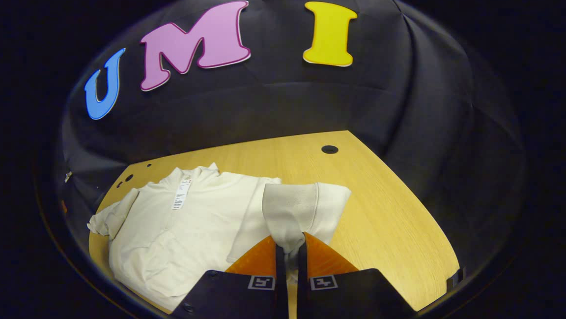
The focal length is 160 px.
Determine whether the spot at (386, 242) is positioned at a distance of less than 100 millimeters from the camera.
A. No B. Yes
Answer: A
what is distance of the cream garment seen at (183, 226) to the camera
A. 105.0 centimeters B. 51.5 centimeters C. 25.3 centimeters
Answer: C
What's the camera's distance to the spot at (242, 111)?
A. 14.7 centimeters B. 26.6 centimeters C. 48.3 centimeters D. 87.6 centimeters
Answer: C
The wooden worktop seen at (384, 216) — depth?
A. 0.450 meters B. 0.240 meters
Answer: B
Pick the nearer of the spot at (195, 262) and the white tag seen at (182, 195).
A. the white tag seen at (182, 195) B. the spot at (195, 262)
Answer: B
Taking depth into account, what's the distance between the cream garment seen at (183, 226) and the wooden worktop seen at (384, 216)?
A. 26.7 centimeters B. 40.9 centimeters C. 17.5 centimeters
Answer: B
